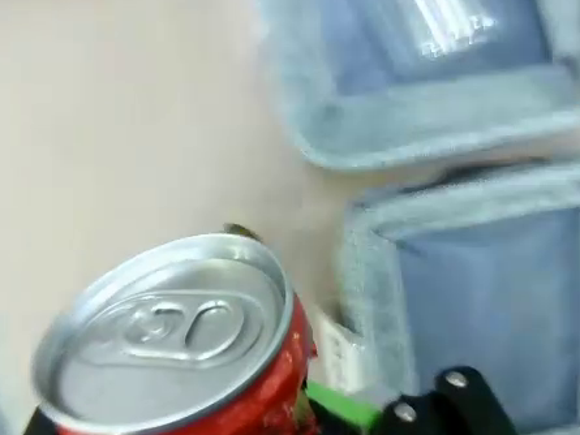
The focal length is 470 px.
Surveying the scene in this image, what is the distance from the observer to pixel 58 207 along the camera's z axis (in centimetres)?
36.6

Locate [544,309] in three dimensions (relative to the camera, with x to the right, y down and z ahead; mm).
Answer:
(205, 71, 337)

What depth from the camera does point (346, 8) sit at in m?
0.309

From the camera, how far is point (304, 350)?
0.332ft

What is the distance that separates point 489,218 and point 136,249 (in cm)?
27.4

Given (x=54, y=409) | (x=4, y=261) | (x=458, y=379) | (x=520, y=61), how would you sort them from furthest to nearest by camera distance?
(x=4, y=261)
(x=520, y=61)
(x=458, y=379)
(x=54, y=409)

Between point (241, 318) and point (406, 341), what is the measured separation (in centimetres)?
28.2

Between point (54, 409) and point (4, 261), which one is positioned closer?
point (54, 409)

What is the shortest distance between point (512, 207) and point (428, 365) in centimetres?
13.8

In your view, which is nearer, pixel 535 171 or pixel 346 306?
pixel 535 171

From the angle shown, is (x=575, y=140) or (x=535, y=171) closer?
(x=535, y=171)

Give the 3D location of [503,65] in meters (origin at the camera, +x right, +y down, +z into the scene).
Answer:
(0.155, -0.108, 0.305)

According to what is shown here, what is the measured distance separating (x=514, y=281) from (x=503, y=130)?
150 mm

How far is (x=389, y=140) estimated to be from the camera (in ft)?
0.990

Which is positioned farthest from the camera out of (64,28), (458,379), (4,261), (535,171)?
(4,261)

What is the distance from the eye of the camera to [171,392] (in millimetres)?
83

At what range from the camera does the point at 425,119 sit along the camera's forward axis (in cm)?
30.3

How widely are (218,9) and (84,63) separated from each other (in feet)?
0.385

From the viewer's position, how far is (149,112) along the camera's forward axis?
345mm

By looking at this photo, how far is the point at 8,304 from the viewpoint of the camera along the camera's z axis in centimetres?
38.9

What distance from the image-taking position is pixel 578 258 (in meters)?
0.327

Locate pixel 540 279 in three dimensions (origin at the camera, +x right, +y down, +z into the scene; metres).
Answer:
(0.197, 0.046, 0.334)

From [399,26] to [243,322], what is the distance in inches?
10.88
